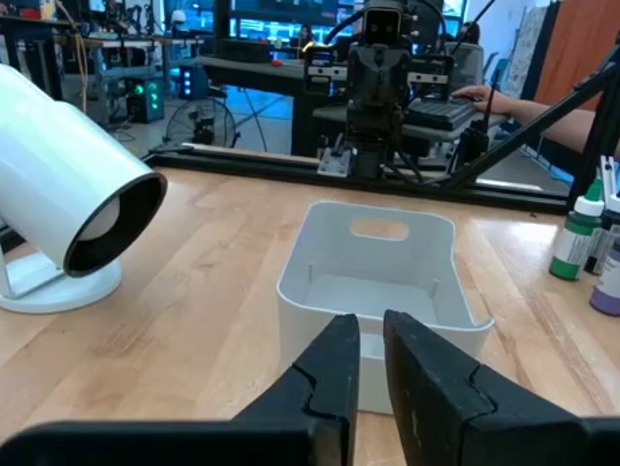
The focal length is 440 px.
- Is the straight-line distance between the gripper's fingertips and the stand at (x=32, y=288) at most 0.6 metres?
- yes
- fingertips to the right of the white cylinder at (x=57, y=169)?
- yes
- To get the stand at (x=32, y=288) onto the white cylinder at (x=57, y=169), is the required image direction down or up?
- up
